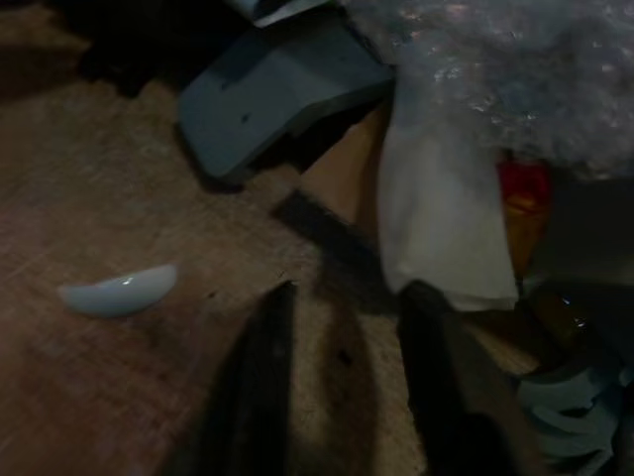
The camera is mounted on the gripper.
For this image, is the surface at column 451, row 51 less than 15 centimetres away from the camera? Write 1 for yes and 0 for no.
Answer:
1
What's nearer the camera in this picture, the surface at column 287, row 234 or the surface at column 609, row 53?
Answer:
The surface at column 609, row 53.
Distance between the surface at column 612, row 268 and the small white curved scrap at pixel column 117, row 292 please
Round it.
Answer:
14 centimetres.
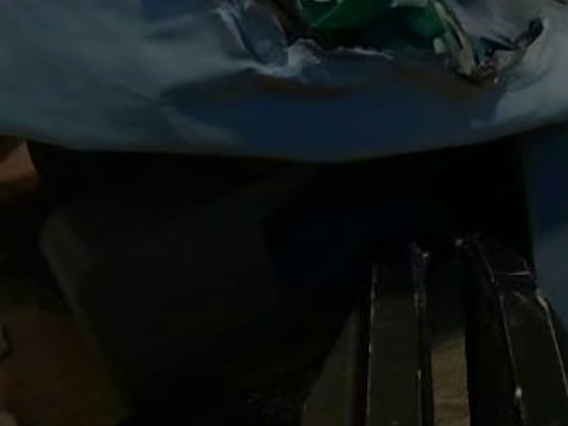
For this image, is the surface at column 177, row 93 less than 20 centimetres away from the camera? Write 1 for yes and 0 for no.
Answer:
1
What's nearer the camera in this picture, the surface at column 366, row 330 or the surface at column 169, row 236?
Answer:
The surface at column 366, row 330.
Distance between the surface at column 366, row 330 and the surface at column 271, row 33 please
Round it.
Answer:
5 centimetres.
